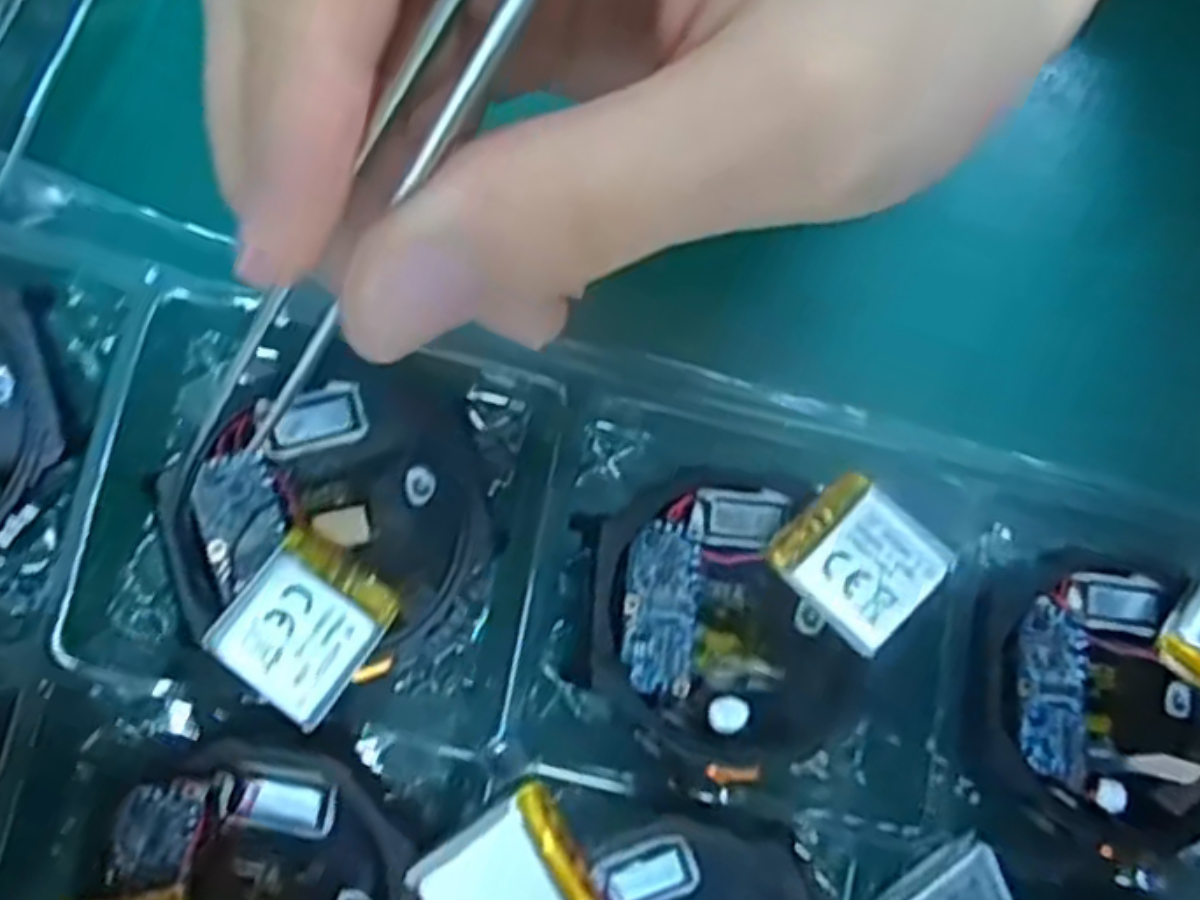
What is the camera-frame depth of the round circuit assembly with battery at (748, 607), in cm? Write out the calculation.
Edge pixels: (590, 572), (950, 570)
Physical size across the view ~ 6.0 cm
Size in the image = sqrt((950 - 590)**2 + (572 - 570)**2) = 360 px
Focal length ~ 1020 px
Depth = focal length * physical size / size in the image = 1020 * 6.0 / 360 = 17.0 cm
